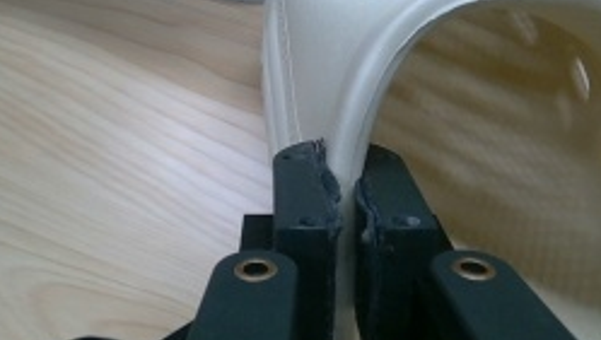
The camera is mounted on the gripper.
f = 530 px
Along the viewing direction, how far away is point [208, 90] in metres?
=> 0.225
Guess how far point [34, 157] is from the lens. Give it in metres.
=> 0.220
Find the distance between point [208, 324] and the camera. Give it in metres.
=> 0.061
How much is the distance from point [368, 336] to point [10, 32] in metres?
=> 0.260
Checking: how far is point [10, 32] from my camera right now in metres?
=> 0.262
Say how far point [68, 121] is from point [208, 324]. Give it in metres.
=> 0.193
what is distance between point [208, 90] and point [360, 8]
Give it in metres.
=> 0.125
